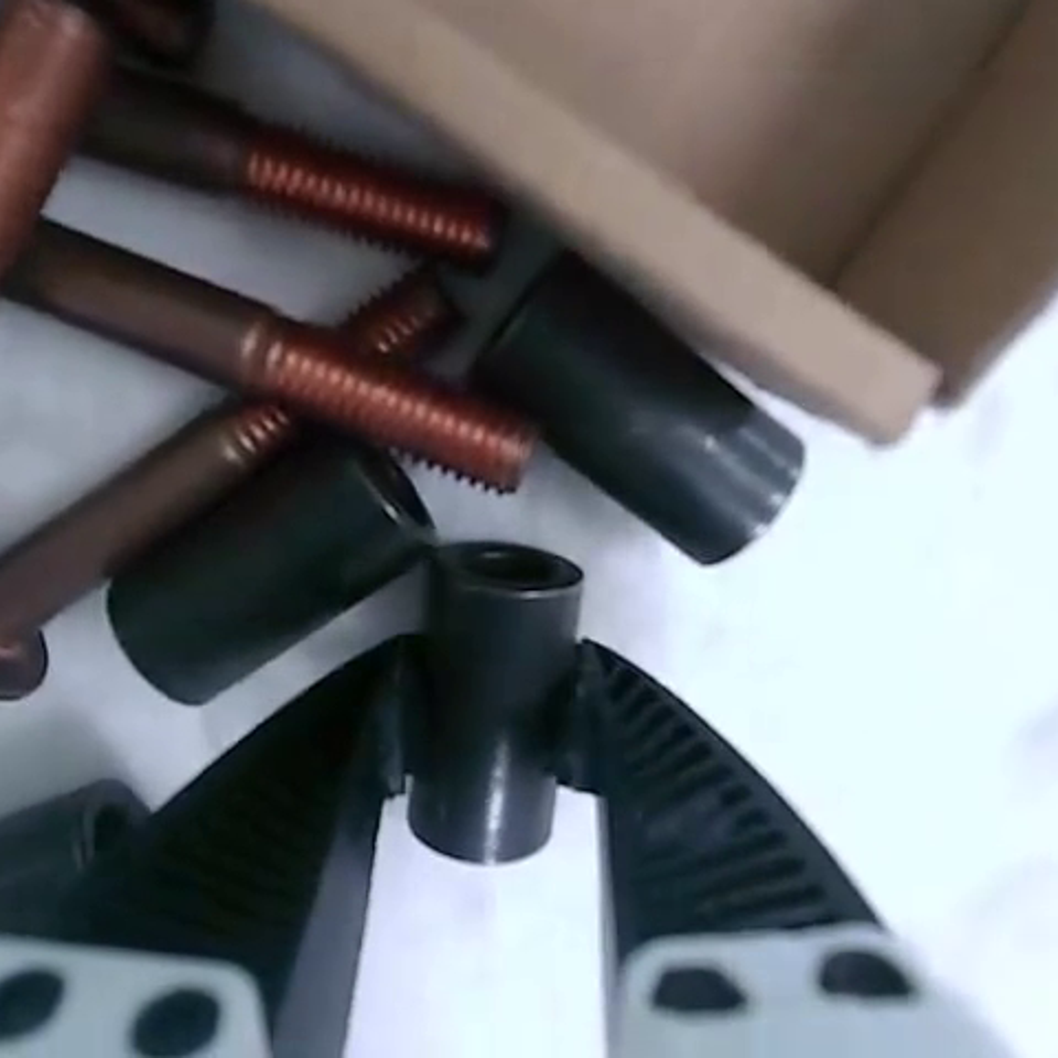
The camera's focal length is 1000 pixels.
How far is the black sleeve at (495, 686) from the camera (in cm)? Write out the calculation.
Real size ≈ 3.8 cm
Opposite edges: (477, 863), (510, 543)
Apparent size = √((510 − 477)² + (863 − 543)²) = 322 px
Distance from the camera = focal length × real size / apparent size = 1000 × 3.8 / 322 = 11.8 cm
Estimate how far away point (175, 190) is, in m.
0.114
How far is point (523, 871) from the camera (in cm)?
13.7
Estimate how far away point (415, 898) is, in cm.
13.8
